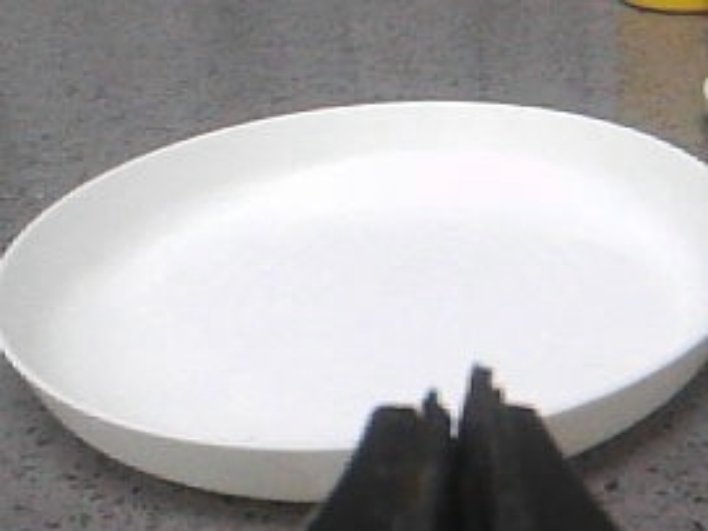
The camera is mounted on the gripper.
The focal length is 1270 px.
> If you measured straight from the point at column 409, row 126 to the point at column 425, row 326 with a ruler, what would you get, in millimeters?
107 mm
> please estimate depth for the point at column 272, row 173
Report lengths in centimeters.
40 cm
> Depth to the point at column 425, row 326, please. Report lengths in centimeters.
32 cm
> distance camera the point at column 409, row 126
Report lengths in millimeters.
405 mm
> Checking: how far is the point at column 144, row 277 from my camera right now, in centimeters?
35 cm
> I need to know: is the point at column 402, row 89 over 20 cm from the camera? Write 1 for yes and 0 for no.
1
